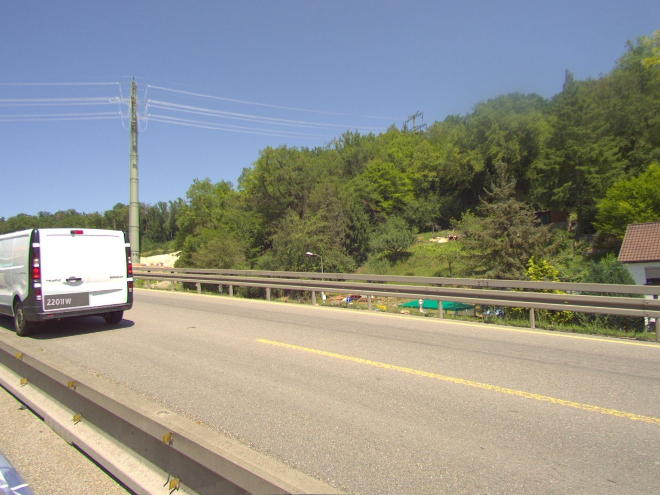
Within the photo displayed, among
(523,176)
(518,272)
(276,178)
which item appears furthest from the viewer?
(276,178)

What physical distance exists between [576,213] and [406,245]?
22858 millimetres

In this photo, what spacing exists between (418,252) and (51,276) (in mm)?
59321

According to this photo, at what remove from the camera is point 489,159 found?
68.1 meters

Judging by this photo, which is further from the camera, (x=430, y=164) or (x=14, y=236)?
(x=430, y=164)

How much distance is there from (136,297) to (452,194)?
6959 centimetres

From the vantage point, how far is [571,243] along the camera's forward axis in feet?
151

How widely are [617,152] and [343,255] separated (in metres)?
38.4

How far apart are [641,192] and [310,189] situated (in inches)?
1750

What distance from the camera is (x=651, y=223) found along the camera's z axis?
33318mm

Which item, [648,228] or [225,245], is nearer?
[648,228]

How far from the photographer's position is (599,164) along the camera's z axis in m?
46.0

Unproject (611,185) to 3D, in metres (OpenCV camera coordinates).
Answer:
(30.02, -6.41, 45.25)

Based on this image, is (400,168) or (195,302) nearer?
(195,302)

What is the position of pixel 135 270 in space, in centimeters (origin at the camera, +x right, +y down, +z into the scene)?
(-325, 37, 674)

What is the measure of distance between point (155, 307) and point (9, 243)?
362cm

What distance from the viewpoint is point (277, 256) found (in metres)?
60.1

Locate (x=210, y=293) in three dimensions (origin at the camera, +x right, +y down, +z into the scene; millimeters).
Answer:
(-4984, 1857, 16985)

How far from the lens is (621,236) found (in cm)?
3941

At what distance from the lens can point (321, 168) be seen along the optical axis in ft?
259

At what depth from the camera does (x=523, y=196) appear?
63.5 metres

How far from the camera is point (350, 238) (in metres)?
61.9

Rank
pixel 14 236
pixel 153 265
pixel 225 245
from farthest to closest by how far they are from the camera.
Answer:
pixel 225 245, pixel 14 236, pixel 153 265
